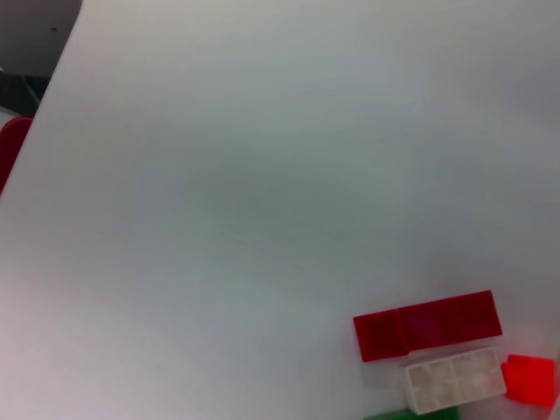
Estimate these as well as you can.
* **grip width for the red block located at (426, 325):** 1.6 centimetres
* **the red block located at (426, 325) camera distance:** 18.8 centimetres
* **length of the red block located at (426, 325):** 5.0 centimetres
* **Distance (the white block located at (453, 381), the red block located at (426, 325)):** 2.0 centimetres
